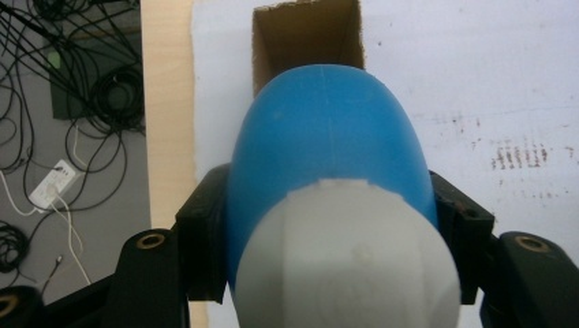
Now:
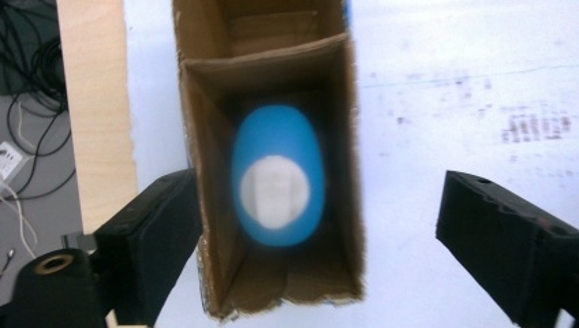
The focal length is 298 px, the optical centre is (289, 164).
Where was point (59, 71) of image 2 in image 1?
[112, 100]
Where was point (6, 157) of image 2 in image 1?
[62, 173]
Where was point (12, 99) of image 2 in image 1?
[71, 123]
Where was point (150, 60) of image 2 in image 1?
[211, 101]
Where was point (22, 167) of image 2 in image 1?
[74, 182]
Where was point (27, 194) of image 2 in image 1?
[77, 206]
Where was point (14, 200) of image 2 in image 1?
[65, 211]
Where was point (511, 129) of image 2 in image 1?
[498, 158]
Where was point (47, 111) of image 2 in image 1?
[99, 133]
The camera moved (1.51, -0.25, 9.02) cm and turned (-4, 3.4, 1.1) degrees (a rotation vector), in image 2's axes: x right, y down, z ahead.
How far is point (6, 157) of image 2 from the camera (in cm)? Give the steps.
Same point in image 1: (62, 173)
Lens distortion: small
Corrected for the turn = (62, 173) rotated by (4, -3.4, -1.1) degrees = (33, 157)
Shift in x = 33 − 6 = 27 px
Pixels from centre = 33 − 289 = -256 px
Depth = (focal length × move right − pixels from centre × move ahead) / shift = (298 × 1.51 − (-256) × 9.02) / 27 = (449.98 − (-2309.12)) / 27 = 2759.1 / 27 = 102.2 cm
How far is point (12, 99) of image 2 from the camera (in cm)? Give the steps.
Same point in image 1: (71, 123)
Lens distortion: small
Corrected for the turn = (71, 123) rotated by (4, -3.4, -1.1) degrees = (39, 104)
Shift in x = 39 − 12 = 27 px
Pixels from centre = 39 − 289 = -250 px
Depth = (focal length × move right − pixels from centre × move ahead) / shift = (298 × 1.51 − (-250) × 9.02) / 27 = (449.98 − (-2255)) / 27 = 2704.98 / 27 = 100.2 cm
